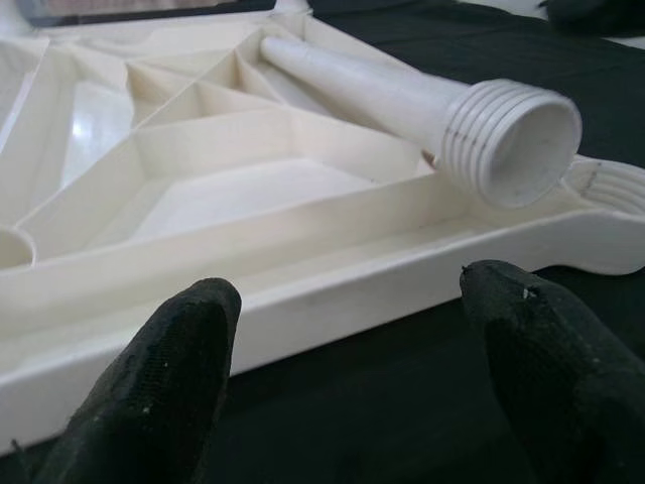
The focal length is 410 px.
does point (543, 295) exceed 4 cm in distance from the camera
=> yes
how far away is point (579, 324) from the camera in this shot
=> approx. 6.7 cm
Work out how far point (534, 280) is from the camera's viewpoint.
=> approx. 8.0 cm
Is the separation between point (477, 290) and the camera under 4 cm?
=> no
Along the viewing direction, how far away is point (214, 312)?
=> approx. 8.3 cm
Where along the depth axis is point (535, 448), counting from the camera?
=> approx. 7.1 cm
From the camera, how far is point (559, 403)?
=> approx. 6.4 cm
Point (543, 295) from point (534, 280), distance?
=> approx. 0.7 cm
